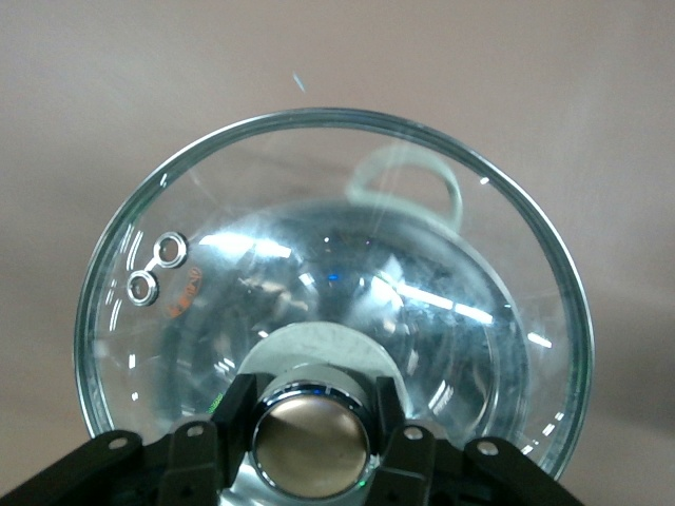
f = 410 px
Operator: From where the camera sits, does the spot at pixel <87, 89> lie nearer than the lid seen at <328, 263>? Answer yes or no.
Robot: No.
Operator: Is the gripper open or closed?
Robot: Partly open, around the lid's knob
Operator: How far is the spot at pixel <37, 99> from me, looking through this camera in centimetres?
Robot: 35.5 cm.
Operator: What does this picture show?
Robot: A black gripper is at the knob of a round clear glass lid, with a plain tan surface behind it.
